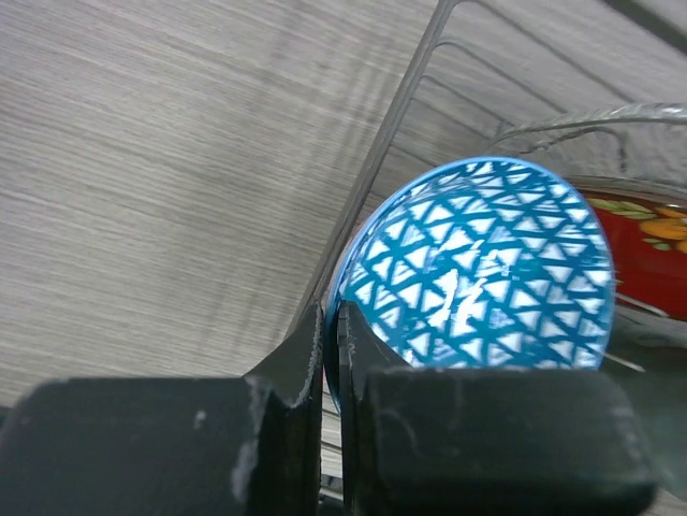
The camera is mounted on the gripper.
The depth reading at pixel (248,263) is 25.4 cm.
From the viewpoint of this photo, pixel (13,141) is 22.6 cm away.
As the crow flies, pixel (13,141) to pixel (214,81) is 11.2 cm.
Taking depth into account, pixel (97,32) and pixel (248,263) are 15.1 cm apart.
